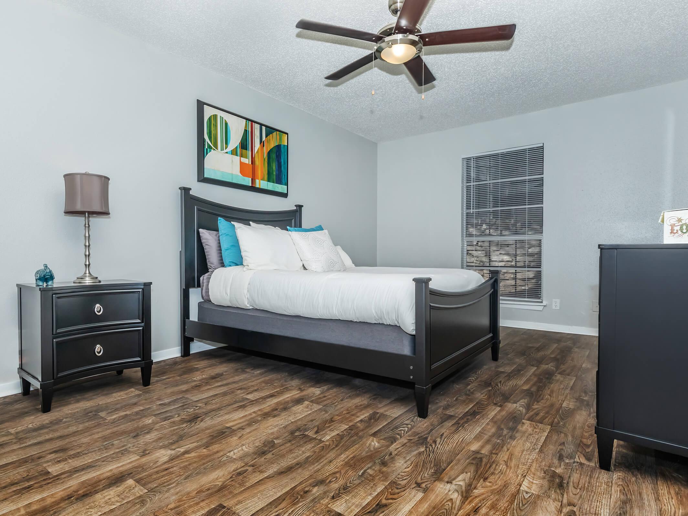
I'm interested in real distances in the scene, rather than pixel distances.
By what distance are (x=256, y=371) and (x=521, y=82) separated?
11.5 ft

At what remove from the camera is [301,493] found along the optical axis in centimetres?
139

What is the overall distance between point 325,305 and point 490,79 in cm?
275

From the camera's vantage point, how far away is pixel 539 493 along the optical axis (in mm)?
1426

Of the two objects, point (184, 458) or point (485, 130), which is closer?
point (184, 458)

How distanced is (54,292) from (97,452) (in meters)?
0.96

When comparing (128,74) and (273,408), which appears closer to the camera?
(273,408)

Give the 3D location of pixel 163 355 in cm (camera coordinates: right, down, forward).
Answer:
(-145, 78, 317)

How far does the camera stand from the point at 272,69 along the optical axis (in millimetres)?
3506

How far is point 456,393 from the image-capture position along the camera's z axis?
2.46 meters

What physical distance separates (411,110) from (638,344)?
3.66 m

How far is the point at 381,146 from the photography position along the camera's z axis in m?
5.87

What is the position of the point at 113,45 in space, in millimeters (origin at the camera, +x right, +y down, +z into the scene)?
(-1671, -1535, 2857)

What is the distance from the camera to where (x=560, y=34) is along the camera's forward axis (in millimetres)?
2999

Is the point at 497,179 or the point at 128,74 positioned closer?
the point at 128,74

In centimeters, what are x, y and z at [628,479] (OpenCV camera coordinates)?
(105, 81, 152)

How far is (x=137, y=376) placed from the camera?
8.96 feet

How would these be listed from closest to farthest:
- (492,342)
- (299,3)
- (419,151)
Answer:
(299,3) < (492,342) < (419,151)

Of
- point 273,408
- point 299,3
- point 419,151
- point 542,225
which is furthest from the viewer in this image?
point 419,151

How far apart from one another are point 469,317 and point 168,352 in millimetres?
2346

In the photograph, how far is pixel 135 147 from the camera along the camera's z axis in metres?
2.99

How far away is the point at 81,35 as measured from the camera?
2.68m

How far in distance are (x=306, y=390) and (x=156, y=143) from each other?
7.31 feet
